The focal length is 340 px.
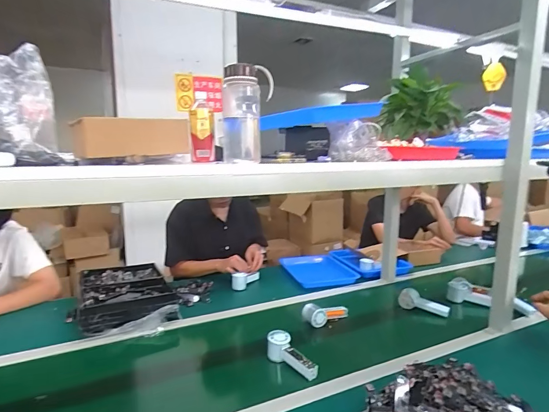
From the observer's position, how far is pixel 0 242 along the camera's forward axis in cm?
118.5

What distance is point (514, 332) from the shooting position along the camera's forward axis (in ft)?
3.29

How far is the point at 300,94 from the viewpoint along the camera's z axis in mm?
1562

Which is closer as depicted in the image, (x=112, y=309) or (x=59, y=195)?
(x=59, y=195)

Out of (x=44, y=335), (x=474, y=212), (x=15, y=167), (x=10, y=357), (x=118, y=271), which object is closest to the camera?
(x=15, y=167)

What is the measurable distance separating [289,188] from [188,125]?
0.24 m

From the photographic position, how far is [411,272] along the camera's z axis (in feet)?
4.96

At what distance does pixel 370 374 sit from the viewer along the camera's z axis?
0.81 m

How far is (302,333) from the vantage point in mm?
1038

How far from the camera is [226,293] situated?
1.29 m

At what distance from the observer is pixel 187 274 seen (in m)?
1.44

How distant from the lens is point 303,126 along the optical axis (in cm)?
84.3

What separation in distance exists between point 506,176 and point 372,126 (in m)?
0.46

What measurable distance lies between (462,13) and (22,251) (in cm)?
182.5

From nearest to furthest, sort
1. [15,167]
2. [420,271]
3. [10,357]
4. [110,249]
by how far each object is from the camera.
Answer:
[15,167] → [10,357] → [420,271] → [110,249]

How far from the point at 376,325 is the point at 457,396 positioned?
0.40 metres

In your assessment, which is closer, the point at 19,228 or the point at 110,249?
the point at 19,228

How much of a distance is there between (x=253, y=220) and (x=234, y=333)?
533 mm

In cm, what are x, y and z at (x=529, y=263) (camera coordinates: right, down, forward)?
(133.3, 30.0, 184.7)

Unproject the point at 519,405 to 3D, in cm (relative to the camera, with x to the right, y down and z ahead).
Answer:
(48.7, 39.8, 69.9)

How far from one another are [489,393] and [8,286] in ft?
4.96

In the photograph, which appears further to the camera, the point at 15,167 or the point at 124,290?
the point at 124,290

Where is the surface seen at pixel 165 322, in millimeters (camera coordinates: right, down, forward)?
(-337, 359, 1036)
